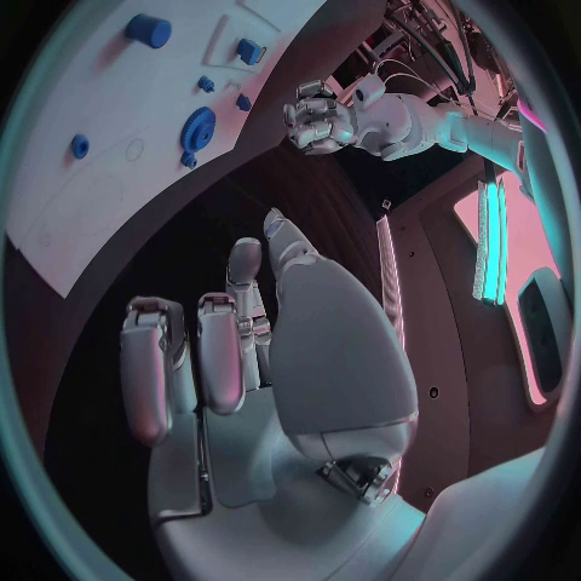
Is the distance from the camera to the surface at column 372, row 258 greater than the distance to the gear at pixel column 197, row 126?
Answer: Yes
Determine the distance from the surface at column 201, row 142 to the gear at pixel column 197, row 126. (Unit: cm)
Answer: Around 2.3cm.
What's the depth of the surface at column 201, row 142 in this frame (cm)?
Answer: Depth: 18.0cm.
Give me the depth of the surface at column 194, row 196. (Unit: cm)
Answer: Close to 33.9cm.
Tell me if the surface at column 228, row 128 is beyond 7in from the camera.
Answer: Yes
